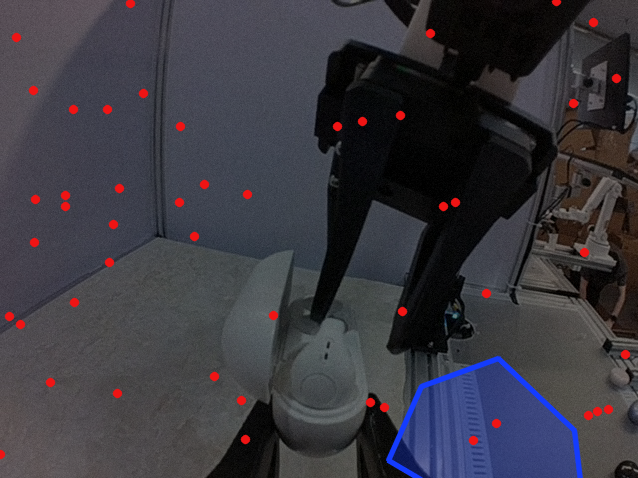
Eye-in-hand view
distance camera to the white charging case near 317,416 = 7 cm
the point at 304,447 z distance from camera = 7 cm
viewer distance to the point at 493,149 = 10 cm
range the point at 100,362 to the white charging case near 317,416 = 53 cm
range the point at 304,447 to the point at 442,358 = 56 cm
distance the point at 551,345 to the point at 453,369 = 28 cm
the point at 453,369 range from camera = 52 cm
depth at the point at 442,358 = 55 cm
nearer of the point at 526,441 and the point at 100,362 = the point at 526,441
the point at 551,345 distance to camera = 59 cm
